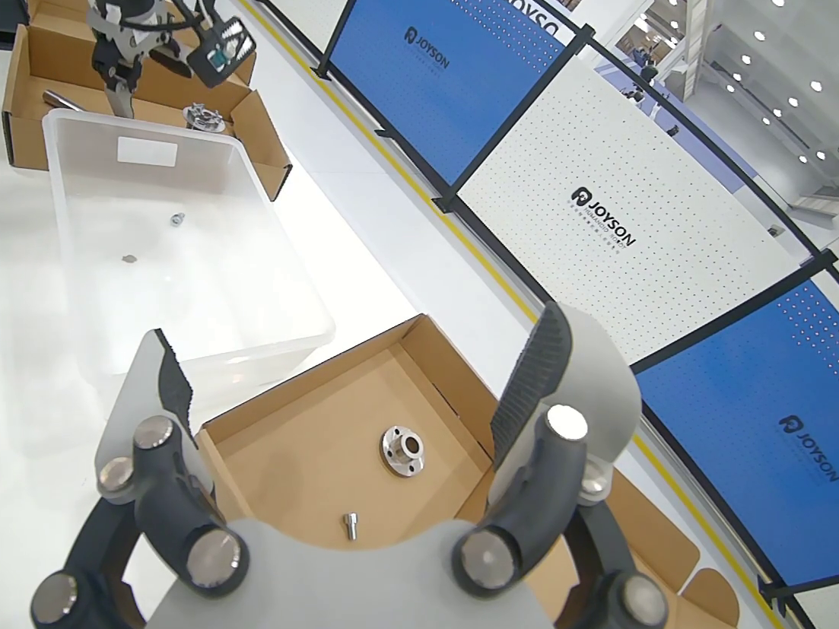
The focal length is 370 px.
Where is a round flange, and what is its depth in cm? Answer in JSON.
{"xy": [402, 450], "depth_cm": 37.4}
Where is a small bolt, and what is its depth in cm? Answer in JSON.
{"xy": [351, 525], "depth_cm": 31.1}
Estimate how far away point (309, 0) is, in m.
1.603
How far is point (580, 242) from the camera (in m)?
1.237
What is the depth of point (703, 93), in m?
3.842
